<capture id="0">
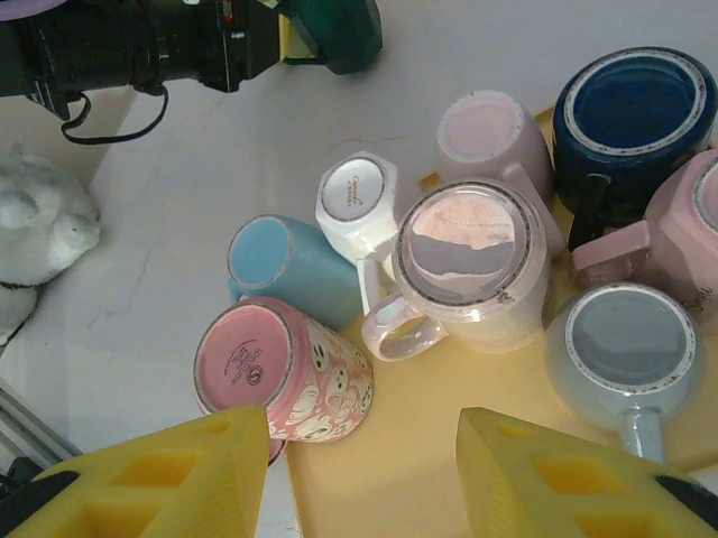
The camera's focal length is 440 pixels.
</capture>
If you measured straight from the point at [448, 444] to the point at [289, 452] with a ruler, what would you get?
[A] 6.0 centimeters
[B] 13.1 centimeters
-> [B] 13.1 centimeters
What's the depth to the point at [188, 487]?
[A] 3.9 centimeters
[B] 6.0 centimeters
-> [B] 6.0 centimeters
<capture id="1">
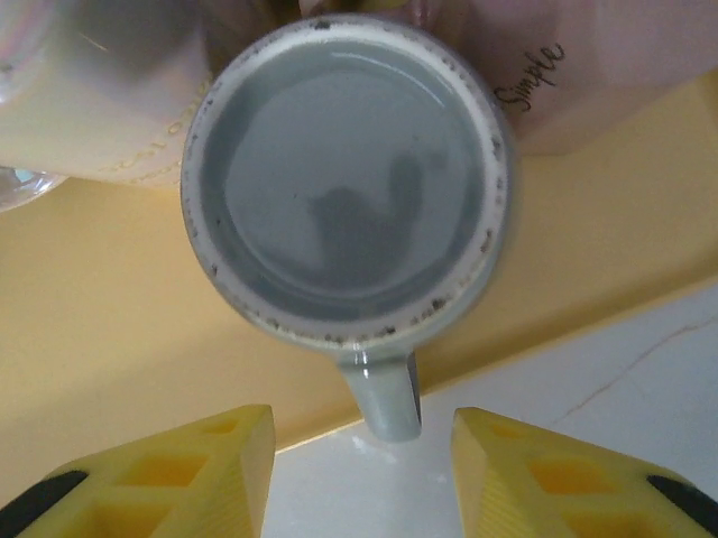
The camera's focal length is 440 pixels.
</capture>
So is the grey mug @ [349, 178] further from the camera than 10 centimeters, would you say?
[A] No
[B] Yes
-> [A] No
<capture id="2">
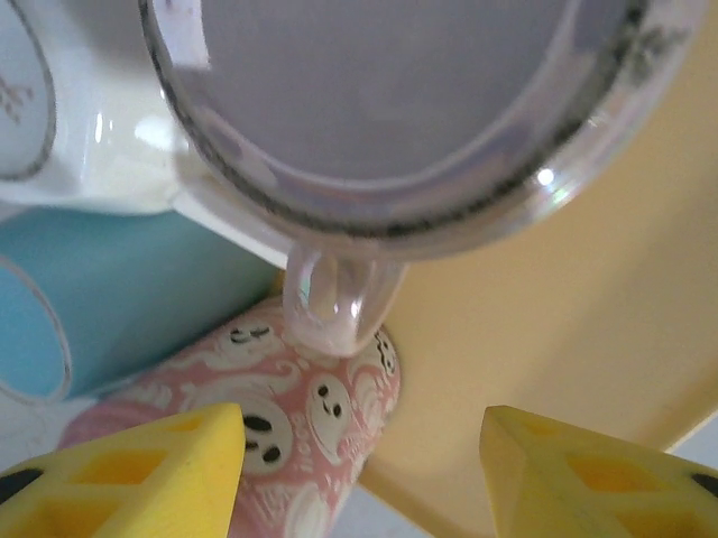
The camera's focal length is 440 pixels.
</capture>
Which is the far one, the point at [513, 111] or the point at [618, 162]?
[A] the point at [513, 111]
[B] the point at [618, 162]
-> [B] the point at [618, 162]
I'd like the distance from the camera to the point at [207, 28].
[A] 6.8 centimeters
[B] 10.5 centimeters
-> [A] 6.8 centimeters
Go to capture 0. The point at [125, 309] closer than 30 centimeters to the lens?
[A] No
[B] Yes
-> [A] No
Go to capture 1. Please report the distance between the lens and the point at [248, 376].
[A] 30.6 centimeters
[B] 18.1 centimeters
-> [B] 18.1 centimeters
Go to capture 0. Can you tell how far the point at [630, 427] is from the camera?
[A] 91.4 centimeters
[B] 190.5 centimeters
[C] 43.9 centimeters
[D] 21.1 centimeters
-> [D] 21.1 centimeters
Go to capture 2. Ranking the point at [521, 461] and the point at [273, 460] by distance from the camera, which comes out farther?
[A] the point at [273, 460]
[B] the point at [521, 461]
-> [A] the point at [273, 460]
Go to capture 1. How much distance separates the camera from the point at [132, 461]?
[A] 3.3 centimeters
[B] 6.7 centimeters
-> [B] 6.7 centimeters
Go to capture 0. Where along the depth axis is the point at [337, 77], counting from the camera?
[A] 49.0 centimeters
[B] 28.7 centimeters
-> [A] 49.0 centimeters
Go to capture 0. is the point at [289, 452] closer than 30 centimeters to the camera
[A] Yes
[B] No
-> [B] No
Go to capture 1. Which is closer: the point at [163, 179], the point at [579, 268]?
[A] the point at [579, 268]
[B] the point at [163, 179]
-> [B] the point at [163, 179]
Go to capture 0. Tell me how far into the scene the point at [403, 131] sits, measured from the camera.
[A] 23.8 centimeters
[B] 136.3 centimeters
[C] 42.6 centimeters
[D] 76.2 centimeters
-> [C] 42.6 centimeters
